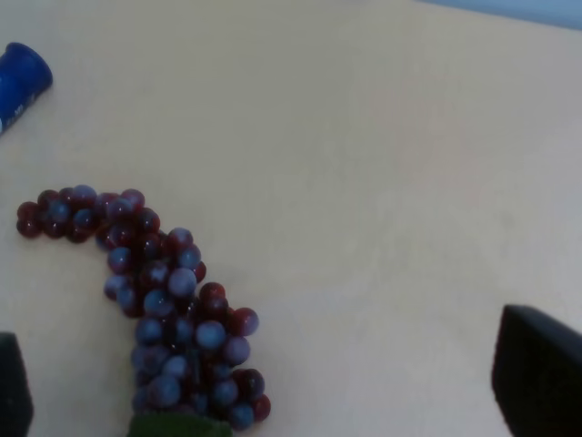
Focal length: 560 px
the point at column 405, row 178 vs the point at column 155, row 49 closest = the point at column 405, row 178
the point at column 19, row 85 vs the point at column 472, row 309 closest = the point at column 472, row 309
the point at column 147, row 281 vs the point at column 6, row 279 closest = the point at column 147, row 281
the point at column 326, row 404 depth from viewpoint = 37 centimetres
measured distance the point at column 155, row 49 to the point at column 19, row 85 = 14 centimetres
